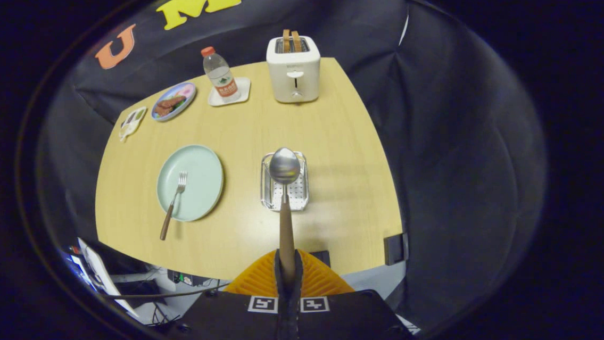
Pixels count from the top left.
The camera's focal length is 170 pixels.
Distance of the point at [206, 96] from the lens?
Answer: 0.466 meters.
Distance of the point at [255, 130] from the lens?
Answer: 0.412 meters.
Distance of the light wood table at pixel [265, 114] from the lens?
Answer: 0.433 meters.
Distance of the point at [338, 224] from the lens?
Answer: 0.328 meters.
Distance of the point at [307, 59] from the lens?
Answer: 0.290 meters.
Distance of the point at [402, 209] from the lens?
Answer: 0.823 meters.
